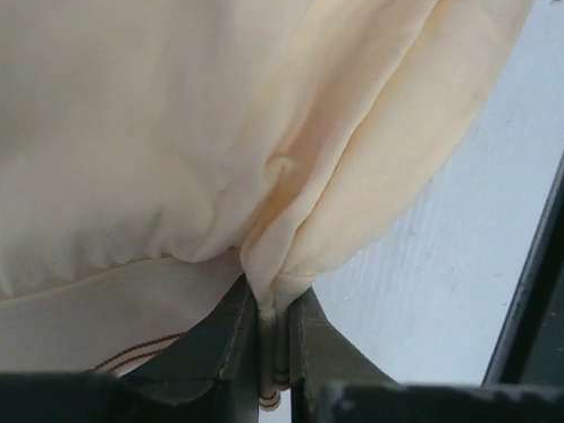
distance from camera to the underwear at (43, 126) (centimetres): 13.2
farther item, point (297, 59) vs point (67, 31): point (297, 59)
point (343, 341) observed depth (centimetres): 9.3
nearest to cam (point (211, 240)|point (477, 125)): point (211, 240)
